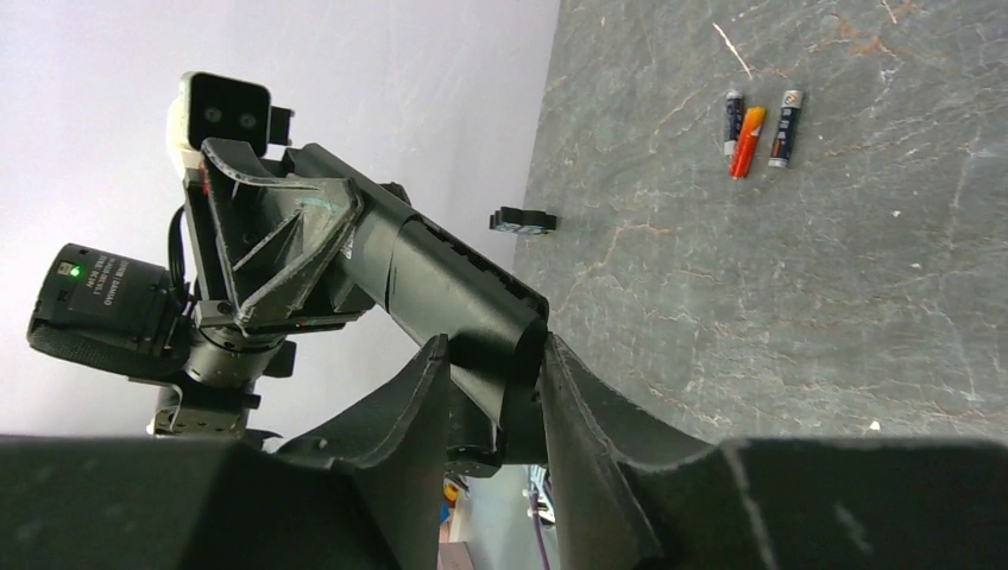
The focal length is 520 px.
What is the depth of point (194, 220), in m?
0.25
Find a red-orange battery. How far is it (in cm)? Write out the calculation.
Position in the image: (754, 115)
Endpoints: (737, 177), (757, 107)
Size in the image = √((757 - 737)² + (177 - 107)²) = 73 px
Real size ≈ 4.2 cm
Depth = focal length × real size / size in the image = 520 × 4.2 / 73 = 29.9 cm
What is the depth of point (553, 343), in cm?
13.5
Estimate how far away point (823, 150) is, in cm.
27.0
